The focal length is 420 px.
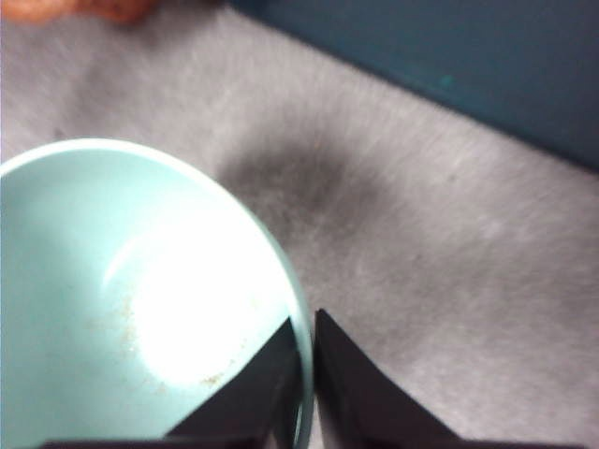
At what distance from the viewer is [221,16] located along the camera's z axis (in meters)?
0.21

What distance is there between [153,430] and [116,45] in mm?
184

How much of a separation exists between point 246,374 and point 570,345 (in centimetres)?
13.2

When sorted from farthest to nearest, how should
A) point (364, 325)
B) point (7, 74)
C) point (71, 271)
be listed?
point (7, 74) → point (364, 325) → point (71, 271)

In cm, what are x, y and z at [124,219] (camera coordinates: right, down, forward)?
(-6.5, -0.1, 15.1)

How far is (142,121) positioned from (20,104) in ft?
0.25

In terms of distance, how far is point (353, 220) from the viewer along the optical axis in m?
0.18

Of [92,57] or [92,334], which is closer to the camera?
[92,334]

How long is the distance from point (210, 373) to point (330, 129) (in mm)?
113

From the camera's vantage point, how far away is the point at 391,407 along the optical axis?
74 millimetres

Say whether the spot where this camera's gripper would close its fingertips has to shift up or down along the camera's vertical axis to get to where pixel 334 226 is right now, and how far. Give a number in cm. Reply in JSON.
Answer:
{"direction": "up", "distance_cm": 2.8}

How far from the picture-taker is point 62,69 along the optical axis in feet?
0.74

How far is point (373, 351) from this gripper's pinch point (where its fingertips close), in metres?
0.06

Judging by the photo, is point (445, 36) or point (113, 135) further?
point (113, 135)

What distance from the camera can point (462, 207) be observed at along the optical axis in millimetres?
171

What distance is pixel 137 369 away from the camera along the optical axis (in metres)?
0.17

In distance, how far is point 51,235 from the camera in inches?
5.57

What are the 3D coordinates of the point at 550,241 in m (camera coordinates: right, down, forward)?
(0.094, 0.007, 0.163)

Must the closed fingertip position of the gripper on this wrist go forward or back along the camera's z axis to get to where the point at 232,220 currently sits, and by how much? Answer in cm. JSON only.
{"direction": "forward", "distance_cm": 2.8}

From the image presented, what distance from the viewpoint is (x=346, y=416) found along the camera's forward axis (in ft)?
0.24

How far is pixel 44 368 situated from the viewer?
147mm

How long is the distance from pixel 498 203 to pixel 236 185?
4.42 inches

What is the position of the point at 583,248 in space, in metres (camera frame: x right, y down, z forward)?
(0.104, 0.010, 0.160)

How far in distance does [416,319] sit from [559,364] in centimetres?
5.3

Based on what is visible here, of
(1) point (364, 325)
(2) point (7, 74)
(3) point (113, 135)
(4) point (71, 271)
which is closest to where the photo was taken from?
(4) point (71, 271)

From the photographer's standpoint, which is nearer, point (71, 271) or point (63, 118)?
point (71, 271)

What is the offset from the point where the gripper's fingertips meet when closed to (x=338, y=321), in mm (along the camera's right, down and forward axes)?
(12, 12, 54)
